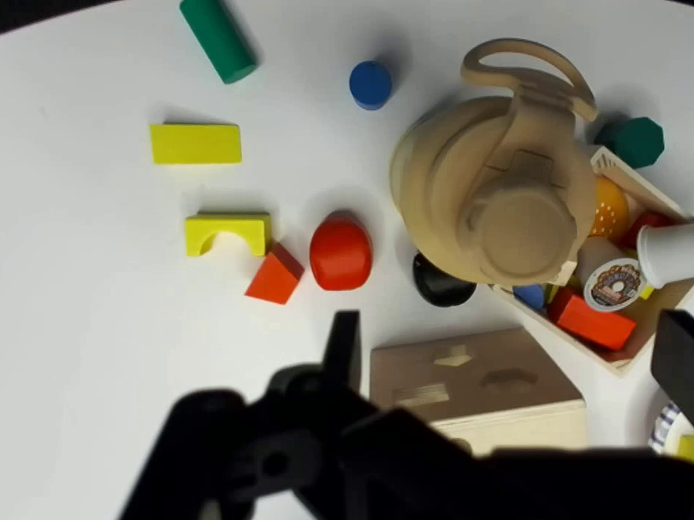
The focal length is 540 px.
> Estimate the distance from the camera to the green cylinder.
about 39.5 cm
> Edge to edge, how wide is the yellow block at [187, 143]?
about 3.0 cm
> What is the direct line distance between the green cylinder at [226, 49] and the yellow block at [187, 143]?
about 7.7 cm
